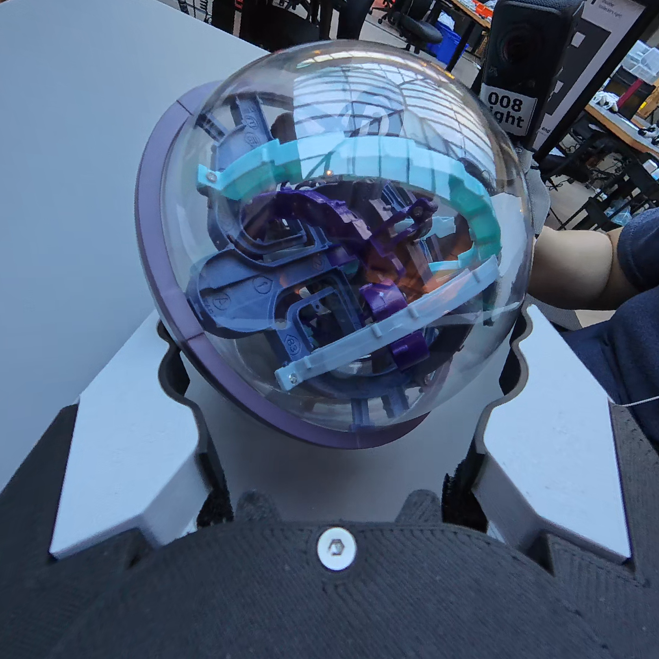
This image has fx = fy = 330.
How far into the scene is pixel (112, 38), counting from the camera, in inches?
Approximately 14.6 inches.

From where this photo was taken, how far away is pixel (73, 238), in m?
0.216 meters from the camera.

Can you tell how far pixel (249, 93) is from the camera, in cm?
About 10.4 centimeters.

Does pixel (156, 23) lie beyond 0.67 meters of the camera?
Nope.

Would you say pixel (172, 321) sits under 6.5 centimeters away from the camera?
Nope.

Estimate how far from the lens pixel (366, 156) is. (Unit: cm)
Close to 9.7 centimeters.

